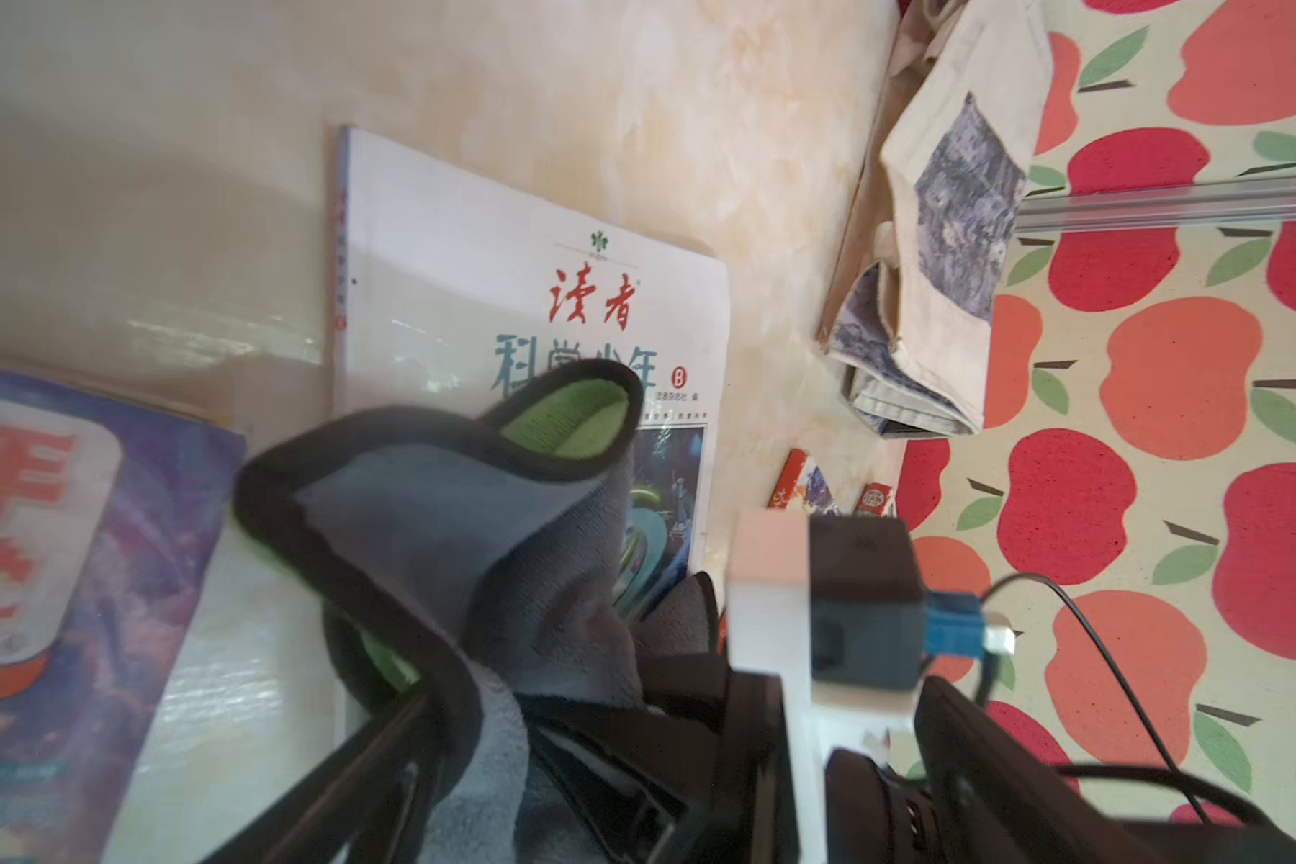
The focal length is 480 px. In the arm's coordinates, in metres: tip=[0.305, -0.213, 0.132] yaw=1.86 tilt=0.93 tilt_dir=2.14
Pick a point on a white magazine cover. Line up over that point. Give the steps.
White magazine cover: at (487, 286)
Going straight down, the gripper lands at: (413, 527)
Gap right in the picture ≈ 0.036 m
Gap up in the picture ≈ 0.074 m
Picture right, in the arm's axes = (cos(yaw), sin(yaw)) = (cos(1.86), sin(1.86)) = (-0.285, 0.958)
Picture up, in the arm's axes = (-sin(yaw), cos(yaw)) = (-0.958, -0.285)
Move = gap right × picture right + gap up × picture up = 0.036 × (-0.285, 0.958) + 0.074 × (-0.958, -0.285) = (-0.081, 0.013) m
New position = tip + move = (0.305, -0.213) + (-0.081, 0.013) = (0.224, -0.200) m
Distance to move = √((-0.081)² + 0.013²) = 0.082 m
Lined up already (within 0.02 m)? 0.082 ≥ 0.02, so no
